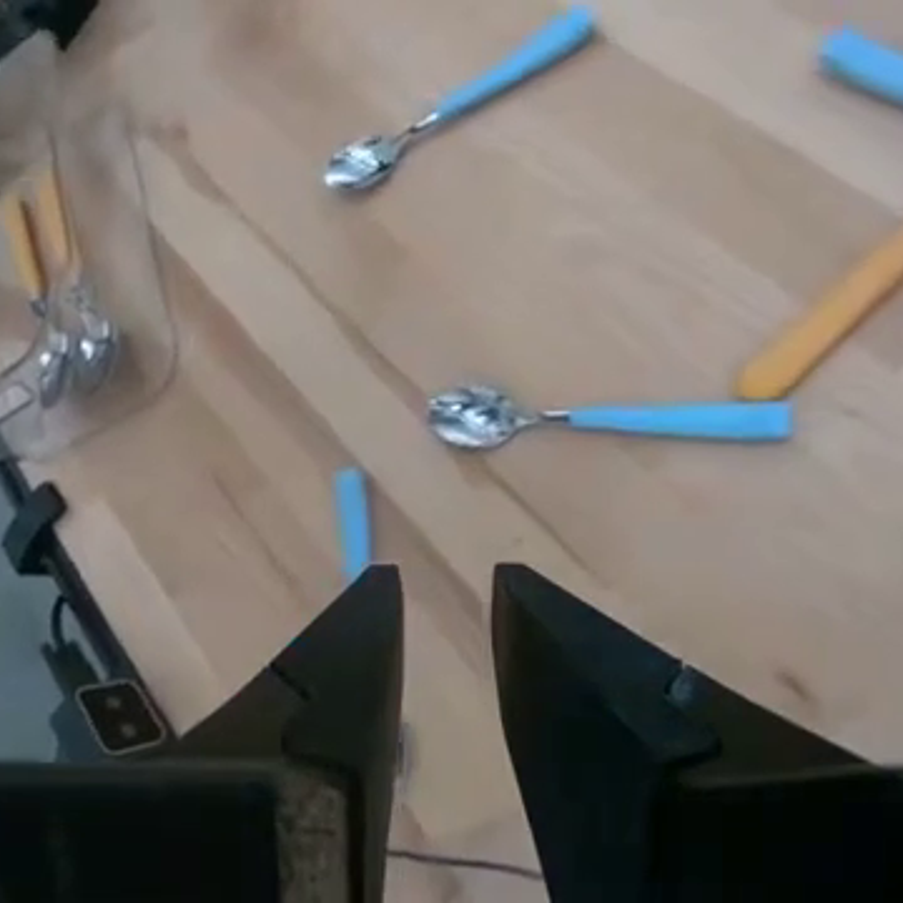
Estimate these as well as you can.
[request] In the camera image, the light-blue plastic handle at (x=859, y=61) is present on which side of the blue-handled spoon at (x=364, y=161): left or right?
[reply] right
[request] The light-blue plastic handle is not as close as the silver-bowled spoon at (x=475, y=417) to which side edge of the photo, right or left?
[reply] left
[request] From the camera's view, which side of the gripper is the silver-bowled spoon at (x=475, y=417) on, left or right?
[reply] right
